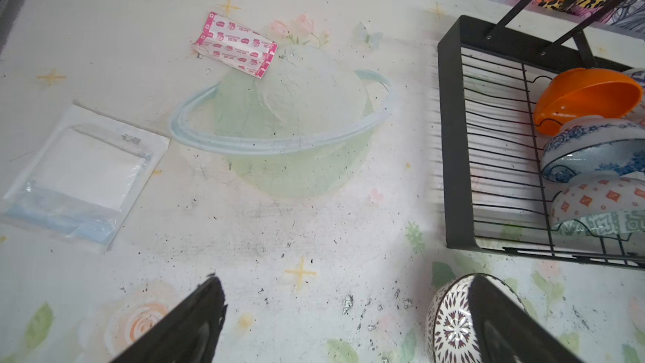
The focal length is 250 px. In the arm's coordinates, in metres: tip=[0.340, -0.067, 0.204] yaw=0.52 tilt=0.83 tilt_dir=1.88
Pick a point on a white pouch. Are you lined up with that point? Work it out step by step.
White pouch: at (72, 194)
Spot straight below the gripper: (304, 263)
Error right in the image ≈ -0.219 m
Error up in the image ≈ 0.060 m
Image right, in the arm's axes = (cos(yaw), sin(yaw)) = (cos(0.52), sin(0.52)) = (0.868, 0.497)
Image up, in the arm's axes = (-sin(yaw), cos(yaw)) = (-0.497, 0.868)
Move = error right * image right + error up * image up = -0.219 * (0.868, 0.497) + 0.060 * (-0.497, 0.868) = (-0.220, -0.057) m
New position = tip + move = (0.340, -0.067) + (-0.220, -0.057) = (0.120, -0.124) m
Length of the move = sqrt((-0.220)^2 + (-0.057)^2) = 0.227 m
Lined up (within 0.02 m)? 0.227 >= 0.02, so no
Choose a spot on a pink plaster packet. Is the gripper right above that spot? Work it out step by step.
Pink plaster packet: at (226, 42)
Spot straight below the gripper: (304, 263)
Error right in the image ≈ -0.111 m
Error up in the image ≈ 0.243 m
Image right, in the arm's axes = (cos(yaw), sin(yaw)) = (cos(0.52), sin(0.52)) = (0.868, 0.497)
Image up, in the arm's axes = (-sin(yaw), cos(yaw)) = (-0.497, 0.868)
Move = error right * image right + error up * image up = -0.111 * (0.868, 0.497) + 0.243 * (-0.497, 0.868) = (-0.217, 0.156) m
New position = tip + move = (0.340, -0.067) + (-0.217, 0.156) = (0.123, 0.089) m
Length of the move = sqrt((-0.217)^2 + 0.156^2) = 0.267 m
Lined up (within 0.02 m)? 0.267 >= 0.02, so no
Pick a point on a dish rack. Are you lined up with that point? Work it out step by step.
Dish rack: at (498, 65)
Spot straight below the gripper: (304, 263)
Error right in the image ≈ 0.296 m
Error up in the image ≈ 0.272 m
Image right, in the arm's axes = (cos(yaw), sin(yaw)) = (cos(0.52), sin(0.52)) = (0.868, 0.497)
Image up, in the arm's axes = (-sin(yaw), cos(yaw)) = (-0.497, 0.868)
Move = error right * image right + error up * image up = 0.296 * (0.868, 0.497) + 0.272 * (-0.497, 0.868) = (0.122, 0.383) m
New position = tip + move = (0.340, -0.067) + (0.122, 0.383) = (0.462, 0.316) m
Length of the move = sqrt(0.122^2 + 0.383^2) = 0.402 m
Lined up (within 0.02 m)? 0.402 >= 0.02, so no
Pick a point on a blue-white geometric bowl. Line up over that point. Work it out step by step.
Blue-white geometric bowl: at (595, 143)
Spot straight below the gripper: (304, 263)
Error right in the image ≈ 0.316 m
Error up in the image ≈ 0.119 m
Image right, in the arm's axes = (cos(yaw), sin(yaw)) = (cos(0.52), sin(0.52)) = (0.868, 0.497)
Image up, in the arm's axes = (-sin(yaw), cos(yaw)) = (-0.497, 0.868)
Move = error right * image right + error up * image up = 0.316 * (0.868, 0.497) + 0.119 * (-0.497, 0.868) = (0.215, 0.260) m
New position = tip + move = (0.340, -0.067) + (0.215, 0.260) = (0.555, 0.193) m
Length of the move = sqrt(0.215^2 + 0.260^2) = 0.337 m
Already lined up (within 0.02 m)? 0.337 >= 0.02, so no
